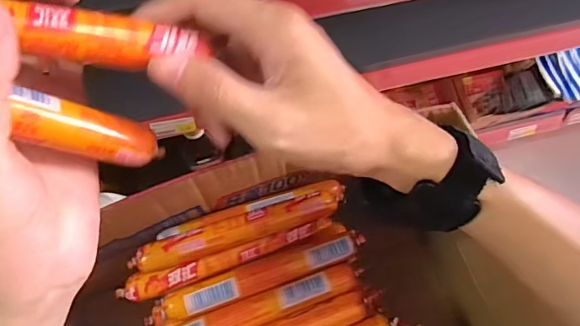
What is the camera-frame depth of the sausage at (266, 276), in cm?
36.8
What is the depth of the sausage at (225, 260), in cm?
37.3
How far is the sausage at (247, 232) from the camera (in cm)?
36.7
